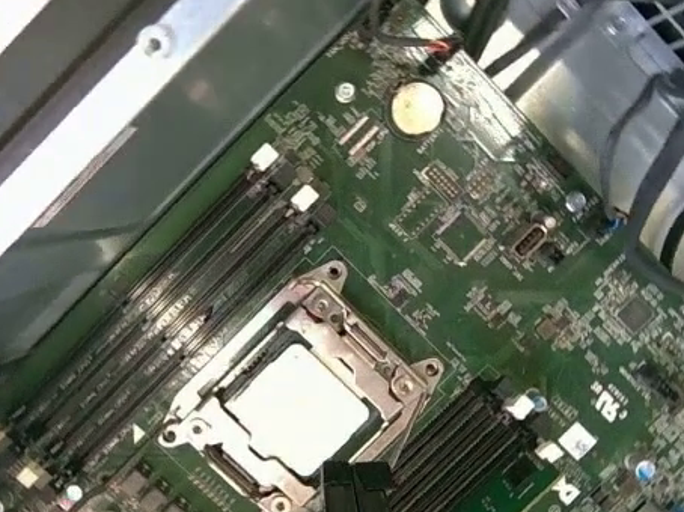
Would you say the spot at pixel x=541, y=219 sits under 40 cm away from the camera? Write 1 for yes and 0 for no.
1

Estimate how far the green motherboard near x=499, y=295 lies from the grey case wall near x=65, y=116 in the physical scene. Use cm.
19.7

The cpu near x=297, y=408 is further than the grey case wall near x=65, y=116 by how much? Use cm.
15.3

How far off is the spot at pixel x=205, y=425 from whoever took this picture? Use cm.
23.5

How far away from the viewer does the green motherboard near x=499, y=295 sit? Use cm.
24.7

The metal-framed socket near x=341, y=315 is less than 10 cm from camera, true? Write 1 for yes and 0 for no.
0

